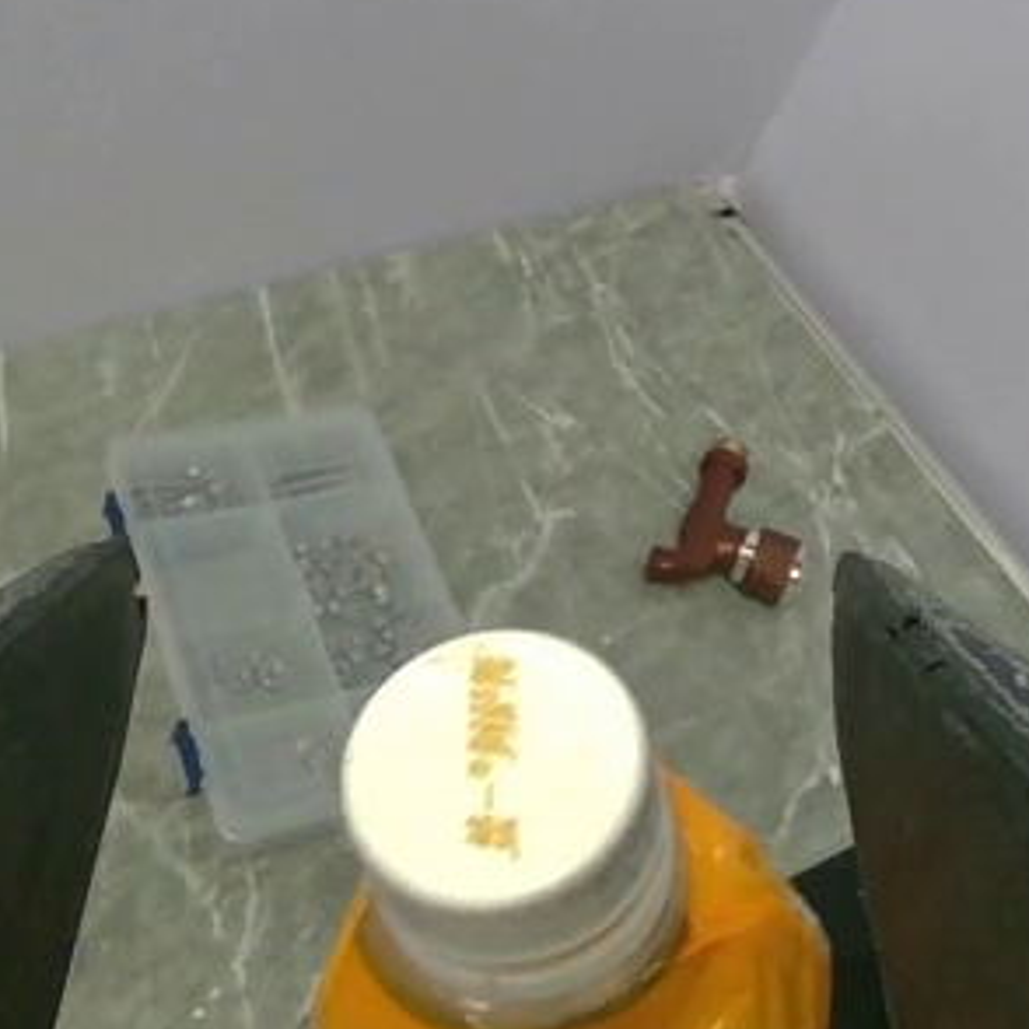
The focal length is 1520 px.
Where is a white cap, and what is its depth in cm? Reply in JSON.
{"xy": [502, 778], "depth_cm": 14.1}
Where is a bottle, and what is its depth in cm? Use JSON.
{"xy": [575, 981], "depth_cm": 14.7}
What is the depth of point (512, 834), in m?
0.138
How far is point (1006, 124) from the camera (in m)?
0.885
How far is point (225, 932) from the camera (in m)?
0.627
